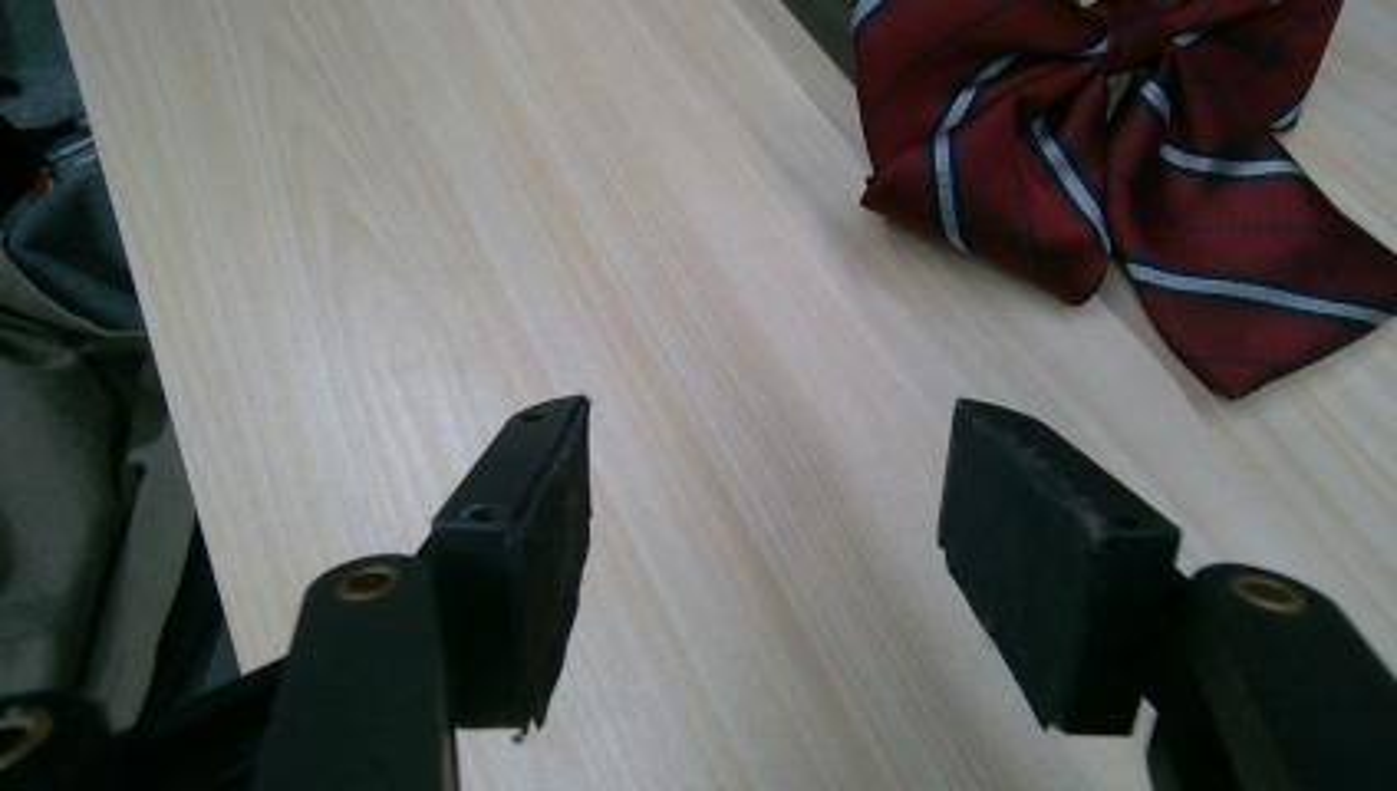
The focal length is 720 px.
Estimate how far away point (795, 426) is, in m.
0.189
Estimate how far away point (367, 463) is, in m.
0.200
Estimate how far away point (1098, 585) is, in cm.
7.0
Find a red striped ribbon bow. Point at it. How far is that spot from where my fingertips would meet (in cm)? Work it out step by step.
Where the fingertips would meet: at (753, 450), depth ≈ 11.2 cm
Red striped ribbon bow: at (1161, 189), depth ≈ 18.5 cm
Ahead = object depth − fingertip depth = 18.5 − 11.2 = 7.3 cm
Right of the fingertips ≈ 11.2 cm
Down from the fingertips ≈ -6.3 cm
Straight-line distance = √(ahead² + right² + down²) = √(7.3² + 11.2² + (-6.3)²) = 14.8 cm
